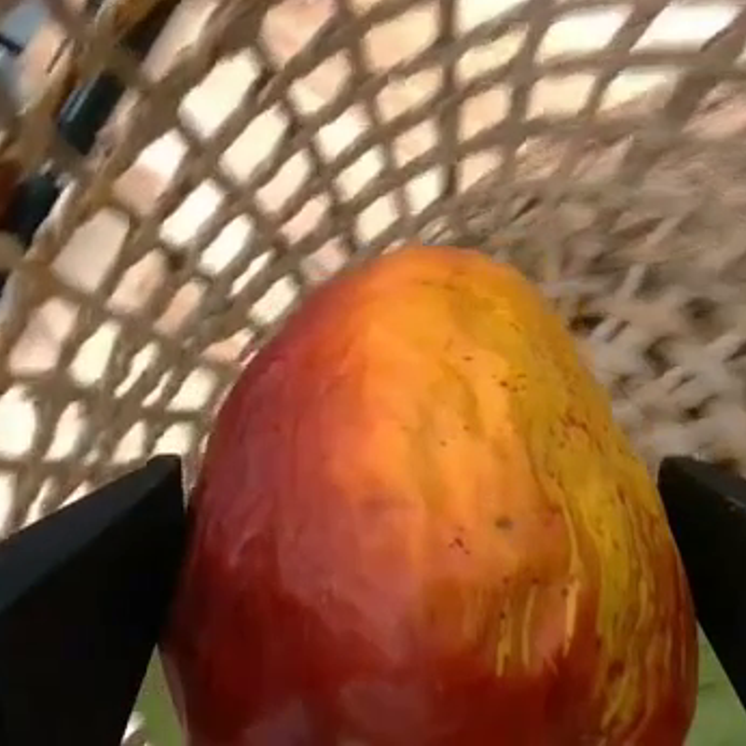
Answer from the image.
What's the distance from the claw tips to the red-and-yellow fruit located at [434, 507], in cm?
~3.4 centimeters
